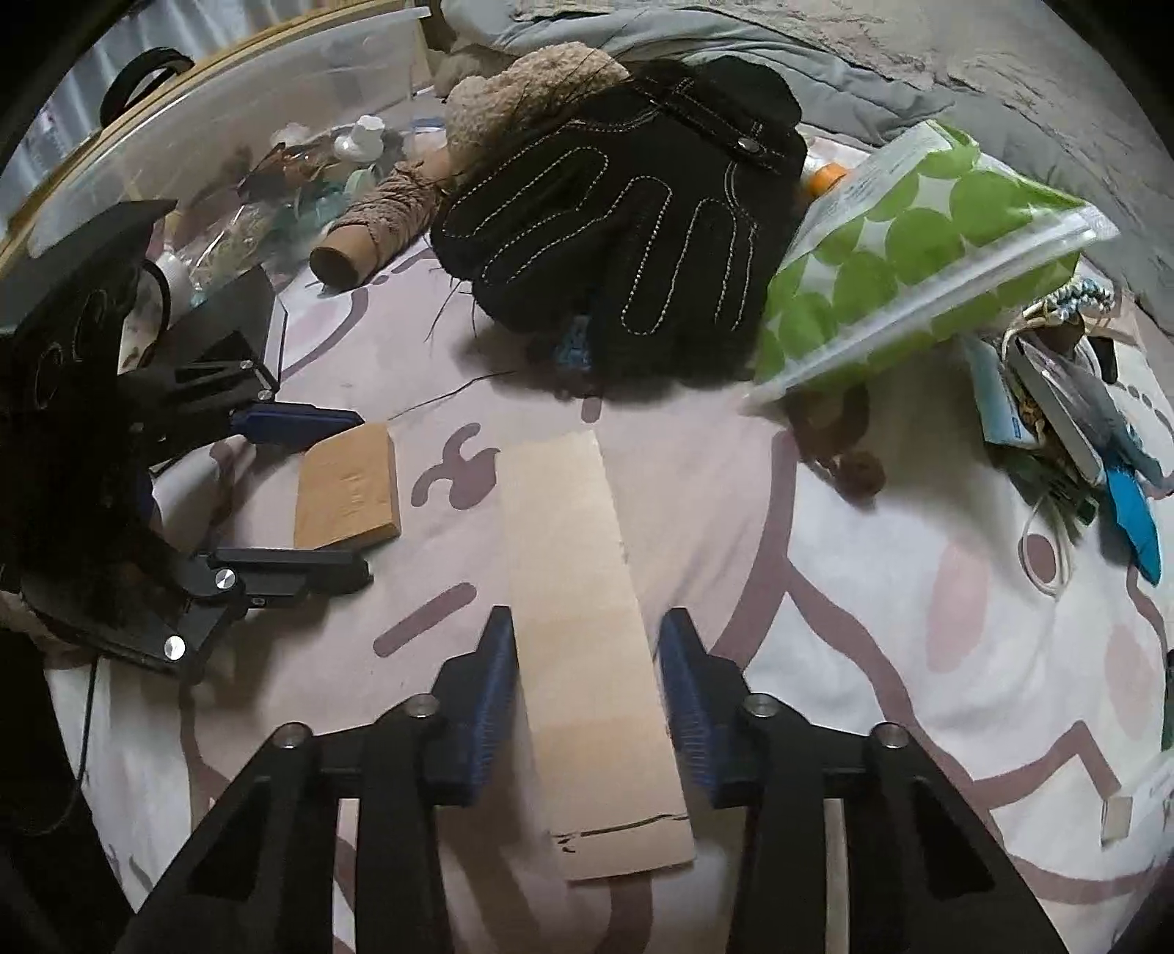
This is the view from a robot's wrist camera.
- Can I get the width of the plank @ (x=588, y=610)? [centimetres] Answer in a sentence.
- The real width of the plank @ (x=588, y=610) is roughly 3.1cm.
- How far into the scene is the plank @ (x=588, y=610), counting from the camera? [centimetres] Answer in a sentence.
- In camera coordinates, the plank @ (x=588, y=610) has a depth of 10.9cm.
